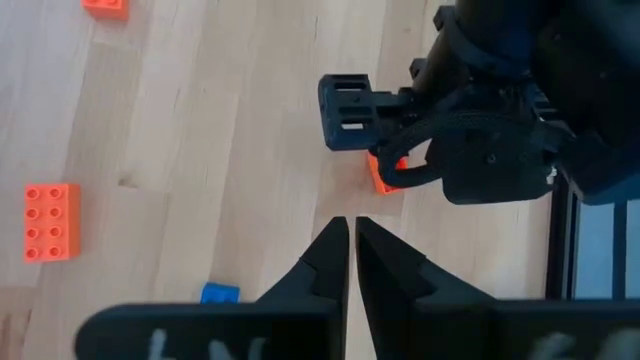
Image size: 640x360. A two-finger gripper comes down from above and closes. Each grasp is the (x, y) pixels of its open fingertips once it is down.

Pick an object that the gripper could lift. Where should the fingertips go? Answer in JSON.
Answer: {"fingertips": [[22, 223], [91, 219]]}

